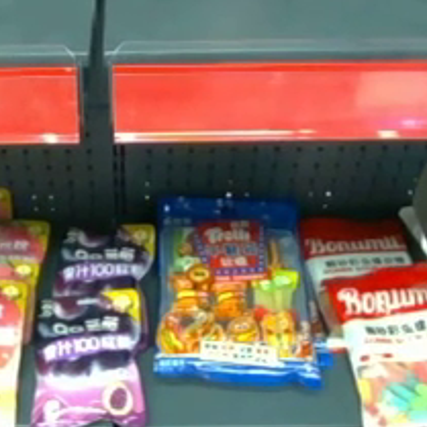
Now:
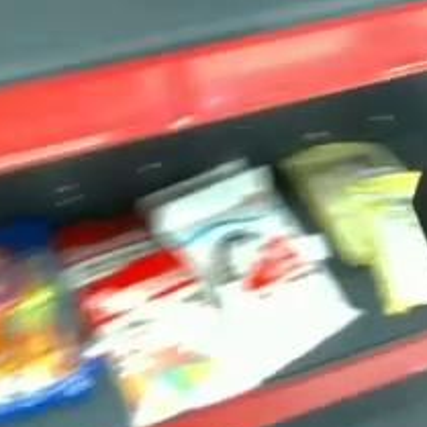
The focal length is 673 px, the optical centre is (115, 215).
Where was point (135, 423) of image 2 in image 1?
[370, 425]
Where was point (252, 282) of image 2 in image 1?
out of view
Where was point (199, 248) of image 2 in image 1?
out of view
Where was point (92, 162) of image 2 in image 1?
[360, 160]
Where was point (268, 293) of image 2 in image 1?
out of view
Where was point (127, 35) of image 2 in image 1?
out of view
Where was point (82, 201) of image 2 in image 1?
[336, 197]
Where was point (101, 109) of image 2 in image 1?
out of view
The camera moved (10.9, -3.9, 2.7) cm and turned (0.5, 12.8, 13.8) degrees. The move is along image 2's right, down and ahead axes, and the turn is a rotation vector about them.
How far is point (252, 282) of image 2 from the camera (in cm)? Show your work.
Match in image 1: out of view, so can't triangulate
Estimated depth ≈ 71.2 cm
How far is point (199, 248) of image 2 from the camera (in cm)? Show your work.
Match in image 1: out of view, so can't triangulate
Estimated depth ≈ 73.1 cm
